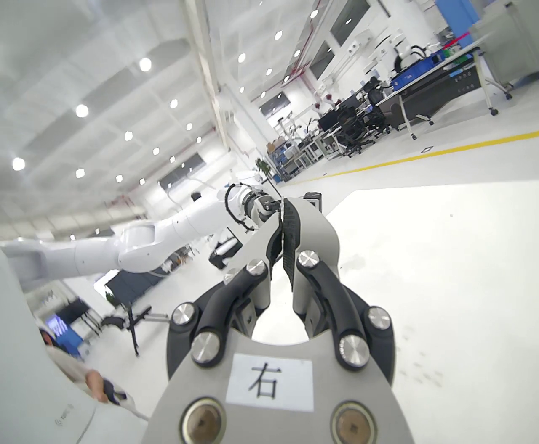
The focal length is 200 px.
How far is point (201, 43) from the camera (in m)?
3.372
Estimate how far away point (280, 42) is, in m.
5.265
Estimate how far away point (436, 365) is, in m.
0.199
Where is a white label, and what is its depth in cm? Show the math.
Location: (261, 381)
Edge pixels: (229, 378), (313, 386)
Size in pixels = sqrt((313 - 229)**2 + (386 - 378)**2) = 84 px
Physical size ~ 2.2 cm
Distance from the camera = focal length * physical size / size in pixels = 200 * 2.2 / 84 = 5.2 cm
